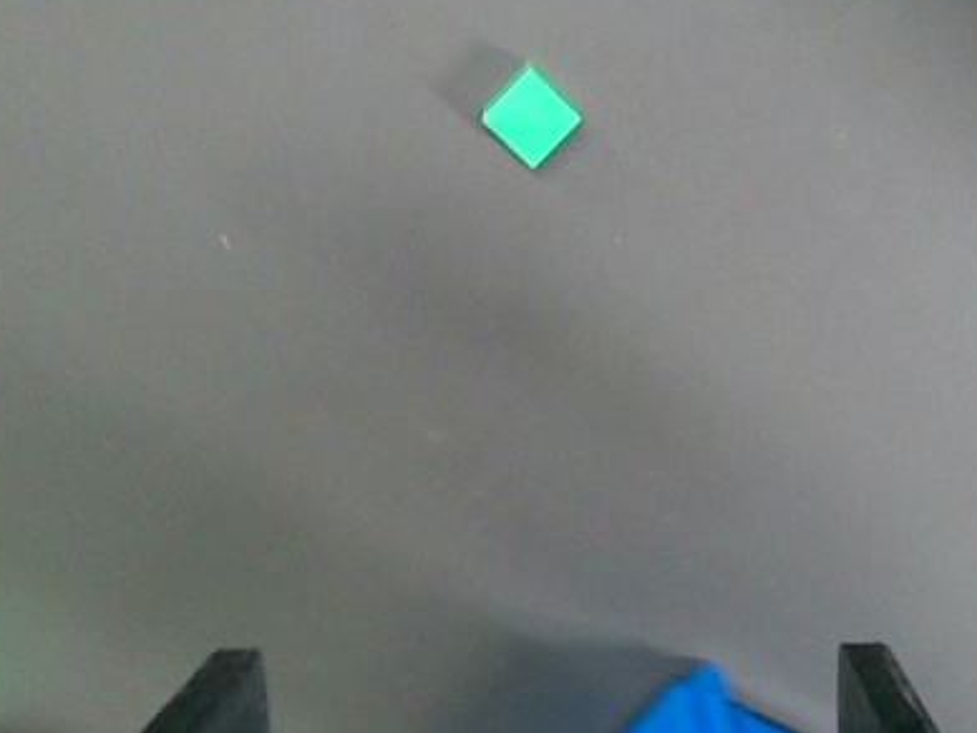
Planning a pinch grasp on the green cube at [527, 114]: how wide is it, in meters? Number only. 0.038
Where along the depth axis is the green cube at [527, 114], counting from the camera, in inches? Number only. 19.1
